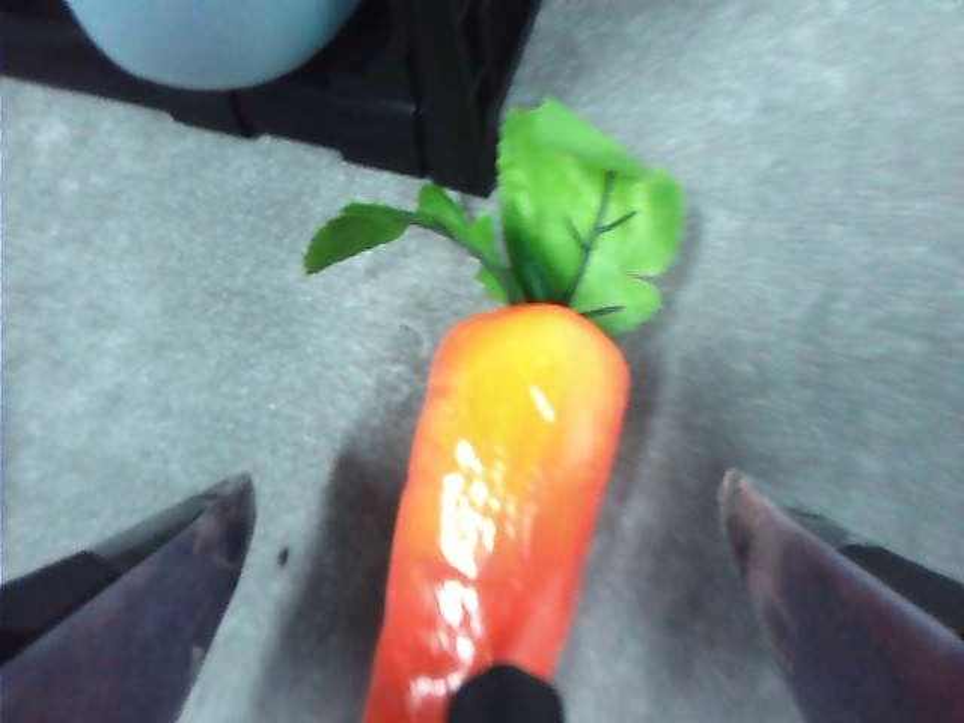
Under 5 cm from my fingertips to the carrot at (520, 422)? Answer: yes
